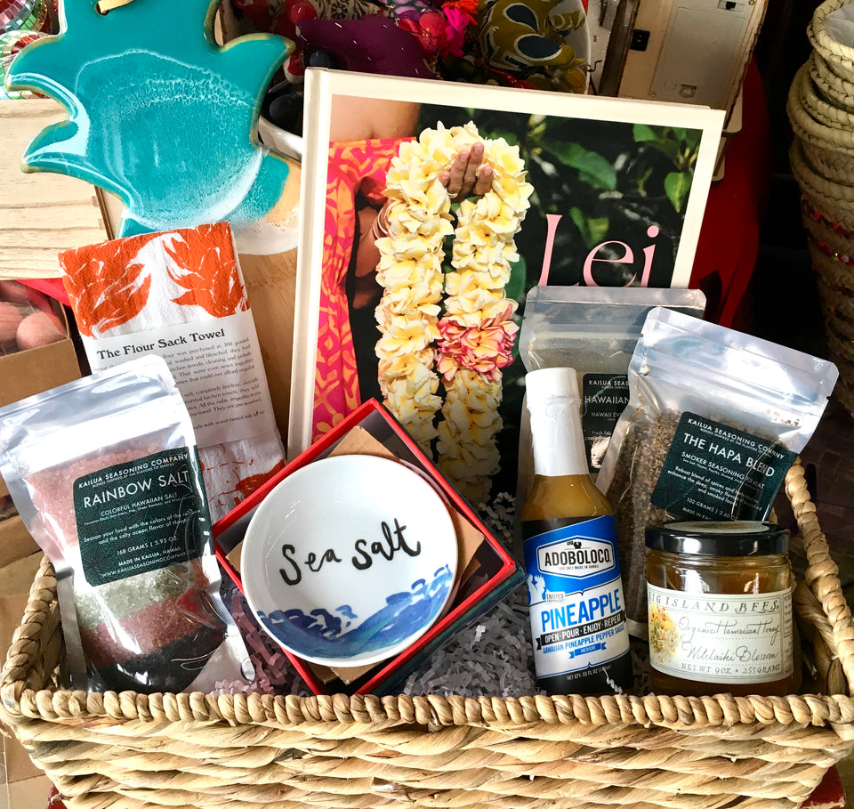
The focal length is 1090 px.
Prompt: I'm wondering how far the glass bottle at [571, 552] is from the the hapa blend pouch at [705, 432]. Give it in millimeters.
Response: 106 millimeters

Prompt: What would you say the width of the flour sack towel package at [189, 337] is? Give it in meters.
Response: 0.091 meters

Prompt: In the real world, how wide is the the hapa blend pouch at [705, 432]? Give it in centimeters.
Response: 9.6 centimeters

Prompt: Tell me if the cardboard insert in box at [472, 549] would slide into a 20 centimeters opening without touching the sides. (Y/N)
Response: Y

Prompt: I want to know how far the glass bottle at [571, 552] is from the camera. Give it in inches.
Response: 20.3 inches

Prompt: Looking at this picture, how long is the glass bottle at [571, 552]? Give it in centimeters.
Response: 15.5 centimeters

